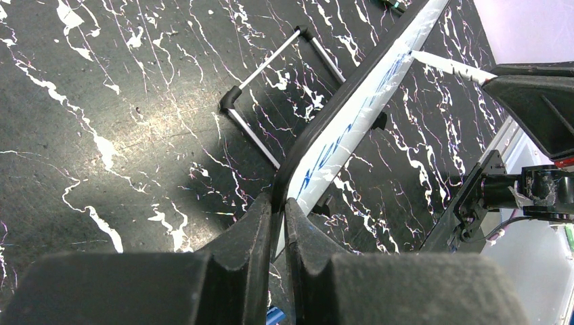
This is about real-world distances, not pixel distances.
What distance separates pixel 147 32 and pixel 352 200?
0.958 feet

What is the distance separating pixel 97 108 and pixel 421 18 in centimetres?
24.2

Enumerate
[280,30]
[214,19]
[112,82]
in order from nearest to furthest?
[112,82], [214,19], [280,30]

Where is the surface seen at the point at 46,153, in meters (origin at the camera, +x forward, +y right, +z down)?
(0.217, -0.177, -0.009)

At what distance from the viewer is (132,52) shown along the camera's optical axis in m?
0.252

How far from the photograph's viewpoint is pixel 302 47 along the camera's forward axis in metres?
0.351

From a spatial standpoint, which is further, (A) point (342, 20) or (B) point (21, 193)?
(A) point (342, 20)

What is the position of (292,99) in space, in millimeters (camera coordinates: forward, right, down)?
(339, 13, -76)

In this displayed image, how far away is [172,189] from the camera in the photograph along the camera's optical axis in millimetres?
262

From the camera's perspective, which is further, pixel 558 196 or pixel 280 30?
pixel 558 196

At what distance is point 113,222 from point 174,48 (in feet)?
0.538

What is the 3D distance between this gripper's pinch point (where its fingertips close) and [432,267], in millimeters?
118

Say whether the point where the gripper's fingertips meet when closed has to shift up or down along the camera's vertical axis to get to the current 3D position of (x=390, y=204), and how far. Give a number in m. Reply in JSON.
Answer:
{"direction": "down", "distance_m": 0.038}

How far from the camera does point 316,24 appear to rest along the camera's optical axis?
0.366 metres

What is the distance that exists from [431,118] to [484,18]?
1.082ft

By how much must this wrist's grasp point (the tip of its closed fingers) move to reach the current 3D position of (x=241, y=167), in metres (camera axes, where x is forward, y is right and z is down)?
(0.149, -0.039, -0.016)

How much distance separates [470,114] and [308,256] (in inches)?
24.06

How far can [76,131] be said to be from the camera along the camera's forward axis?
0.227 m

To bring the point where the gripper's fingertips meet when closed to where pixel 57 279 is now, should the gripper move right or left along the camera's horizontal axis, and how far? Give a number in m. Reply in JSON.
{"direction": "left", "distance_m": 0.023}

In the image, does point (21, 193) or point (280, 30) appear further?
point (280, 30)

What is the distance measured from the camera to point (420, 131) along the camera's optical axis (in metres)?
0.467

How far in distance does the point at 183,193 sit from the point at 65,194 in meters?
0.088

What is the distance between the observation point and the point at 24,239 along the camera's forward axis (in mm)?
207

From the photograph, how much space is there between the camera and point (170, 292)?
31mm

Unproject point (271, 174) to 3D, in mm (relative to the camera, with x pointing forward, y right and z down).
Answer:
(317, -11, 10)

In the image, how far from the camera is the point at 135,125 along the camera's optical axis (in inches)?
9.83

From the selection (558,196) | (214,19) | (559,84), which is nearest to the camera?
(559,84)
